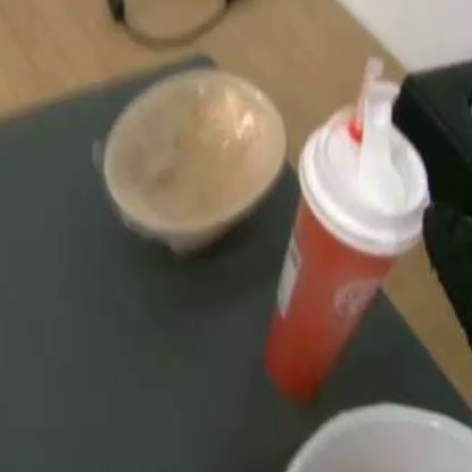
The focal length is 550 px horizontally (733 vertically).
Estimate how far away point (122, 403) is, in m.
0.468
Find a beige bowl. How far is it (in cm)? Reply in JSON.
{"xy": [198, 146], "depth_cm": 60.8}
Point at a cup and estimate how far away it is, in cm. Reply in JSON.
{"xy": [361, 180], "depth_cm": 36.3}
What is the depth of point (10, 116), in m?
0.635
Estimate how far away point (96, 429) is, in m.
0.453
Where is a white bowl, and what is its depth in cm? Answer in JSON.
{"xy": [383, 455], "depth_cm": 40.4}
